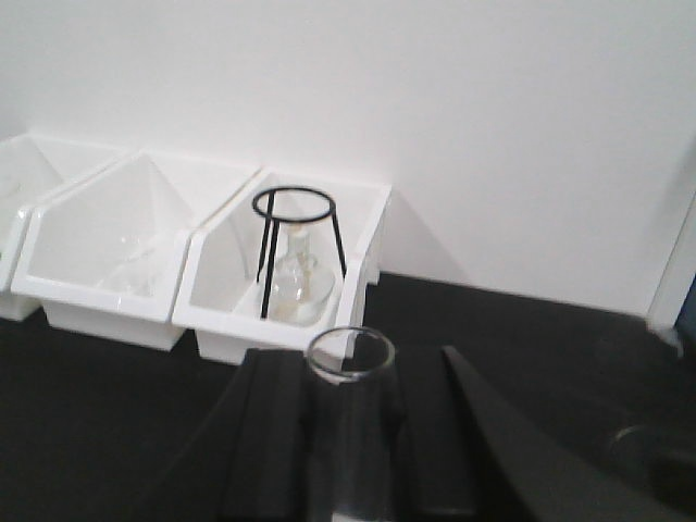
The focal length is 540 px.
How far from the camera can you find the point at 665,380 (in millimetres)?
533

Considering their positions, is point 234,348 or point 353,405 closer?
point 353,405

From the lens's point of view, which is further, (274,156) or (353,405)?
(274,156)

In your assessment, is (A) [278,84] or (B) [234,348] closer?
(B) [234,348]

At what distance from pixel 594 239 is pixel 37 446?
572 mm

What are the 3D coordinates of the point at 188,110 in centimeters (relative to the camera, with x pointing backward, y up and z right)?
(-64.0, 15.8, -18.8)

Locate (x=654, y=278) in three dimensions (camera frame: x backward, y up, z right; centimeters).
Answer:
(-61.2, -4.0, 34.6)

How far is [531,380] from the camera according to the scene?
1.708 ft

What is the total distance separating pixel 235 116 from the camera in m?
0.63

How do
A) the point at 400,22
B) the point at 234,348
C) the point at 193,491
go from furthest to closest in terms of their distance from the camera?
the point at 400,22, the point at 234,348, the point at 193,491

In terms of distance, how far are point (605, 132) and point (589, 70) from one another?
6.6 cm

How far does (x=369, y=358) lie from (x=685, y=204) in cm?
58.0

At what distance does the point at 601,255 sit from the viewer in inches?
24.16

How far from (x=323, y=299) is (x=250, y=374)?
0.45 meters

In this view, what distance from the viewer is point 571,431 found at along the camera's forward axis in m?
0.47

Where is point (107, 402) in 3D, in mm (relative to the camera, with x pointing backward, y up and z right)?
(-457, -135, -202)

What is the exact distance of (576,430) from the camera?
1.538ft

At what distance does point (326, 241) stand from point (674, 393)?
366 millimetres

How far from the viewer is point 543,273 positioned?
638mm

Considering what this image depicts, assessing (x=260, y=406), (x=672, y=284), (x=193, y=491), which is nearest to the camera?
(x=193, y=491)

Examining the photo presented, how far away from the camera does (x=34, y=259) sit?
0.51 metres

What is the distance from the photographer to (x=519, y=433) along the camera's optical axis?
0.08 m

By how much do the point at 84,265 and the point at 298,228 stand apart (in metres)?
0.24
